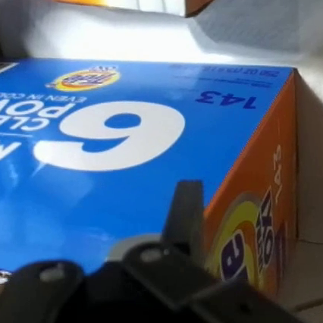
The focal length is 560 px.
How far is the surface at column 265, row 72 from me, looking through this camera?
From where the picture was taken, the surface at column 265, row 72 is about 38.4 centimetres away.
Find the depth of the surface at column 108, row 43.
In camera coordinates, the surface at column 108, row 43 has a depth of 44.7 centimetres.
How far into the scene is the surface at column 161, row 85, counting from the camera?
The scene depth at the surface at column 161, row 85 is 38.3 centimetres.
